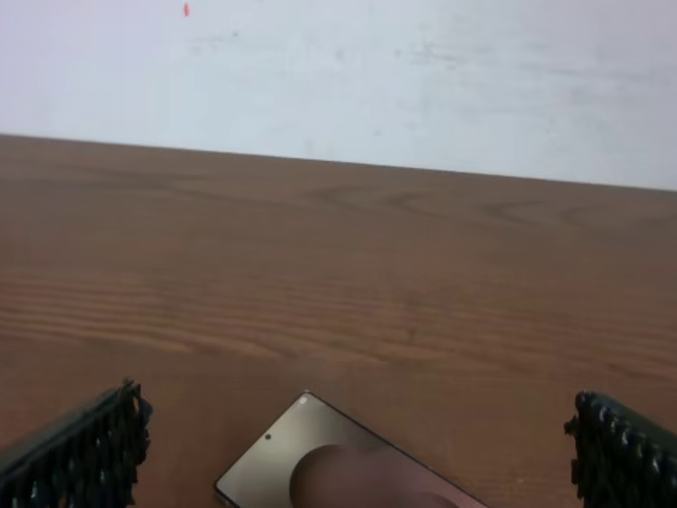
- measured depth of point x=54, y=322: 340mm.
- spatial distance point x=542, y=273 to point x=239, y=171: 365mm.
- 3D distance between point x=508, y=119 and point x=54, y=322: 528mm.
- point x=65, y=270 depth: 390mm.
